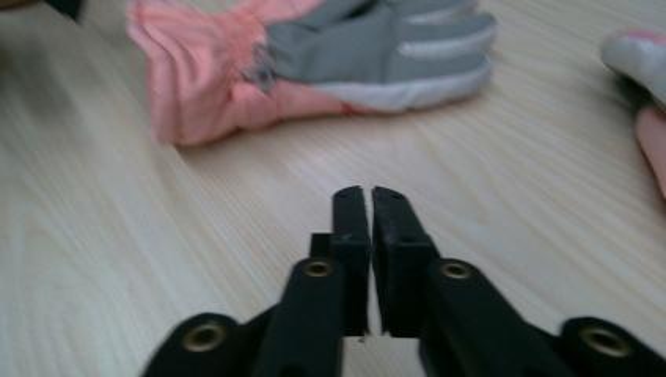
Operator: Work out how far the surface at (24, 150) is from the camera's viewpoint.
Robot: Looks like 0.198 m.
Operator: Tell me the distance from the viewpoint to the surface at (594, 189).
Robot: The depth is 0.172 m.
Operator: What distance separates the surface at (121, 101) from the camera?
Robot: Roughly 0.215 m.
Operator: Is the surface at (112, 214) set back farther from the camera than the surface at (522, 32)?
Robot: No
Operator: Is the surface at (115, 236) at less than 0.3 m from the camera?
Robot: Yes
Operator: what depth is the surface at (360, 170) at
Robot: Roughly 0.181 m from the viewpoint.
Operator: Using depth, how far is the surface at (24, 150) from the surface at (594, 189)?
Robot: That's roughly 0.315 m.
